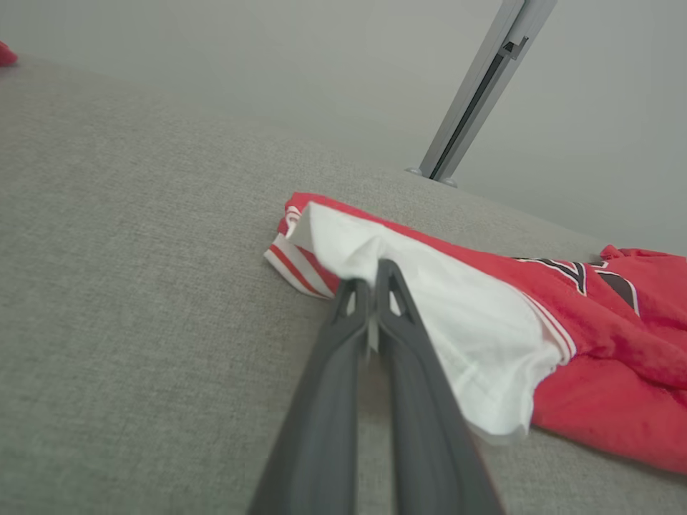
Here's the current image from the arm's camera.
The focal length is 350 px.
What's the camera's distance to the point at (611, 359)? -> roughly 183mm
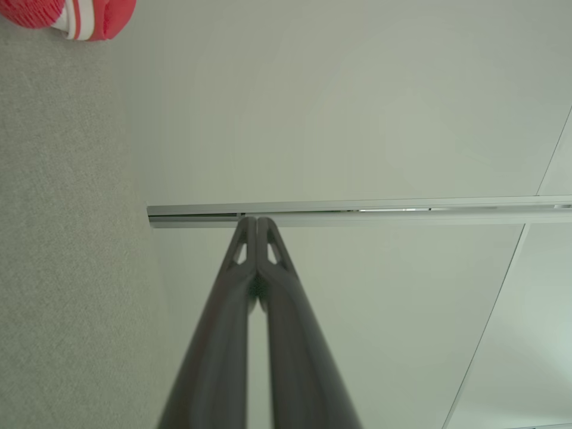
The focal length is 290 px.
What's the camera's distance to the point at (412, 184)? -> roughly 744mm
